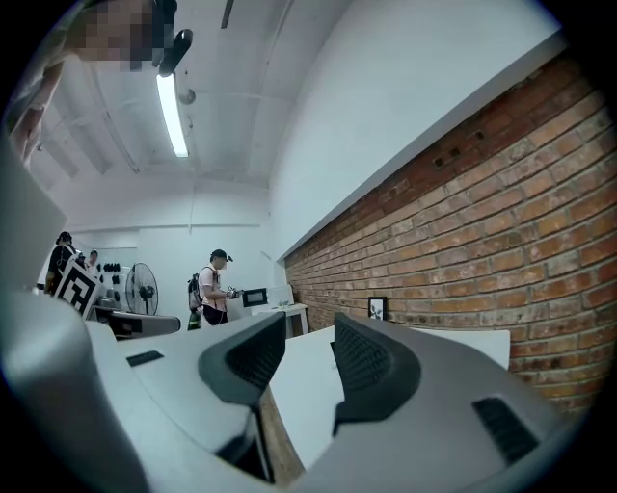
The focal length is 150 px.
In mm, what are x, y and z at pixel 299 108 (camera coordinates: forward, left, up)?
(1284, 126, 1521)

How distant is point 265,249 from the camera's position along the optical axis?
8.198 feet

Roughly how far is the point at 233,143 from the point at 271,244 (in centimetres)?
181.9

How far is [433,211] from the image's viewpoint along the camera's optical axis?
1.483 ft

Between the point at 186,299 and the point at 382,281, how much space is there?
260.2 centimetres

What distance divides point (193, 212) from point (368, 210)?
2758 millimetres

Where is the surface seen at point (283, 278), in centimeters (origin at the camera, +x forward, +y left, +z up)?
(237.1, 44.7, -60.9)

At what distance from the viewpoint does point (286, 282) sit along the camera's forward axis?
2343 millimetres

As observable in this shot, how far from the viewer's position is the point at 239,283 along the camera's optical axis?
2.167 meters

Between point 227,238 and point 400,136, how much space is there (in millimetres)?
2586

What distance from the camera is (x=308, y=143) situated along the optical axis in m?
1.100

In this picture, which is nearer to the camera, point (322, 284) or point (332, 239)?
point (332, 239)

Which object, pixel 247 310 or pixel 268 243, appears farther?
pixel 268 243

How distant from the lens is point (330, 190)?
856mm

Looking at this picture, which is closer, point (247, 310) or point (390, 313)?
point (390, 313)

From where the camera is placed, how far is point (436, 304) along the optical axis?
43.1 centimetres

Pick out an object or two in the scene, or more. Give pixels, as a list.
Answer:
- tabletop (309, 385)

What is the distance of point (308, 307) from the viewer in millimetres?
1558
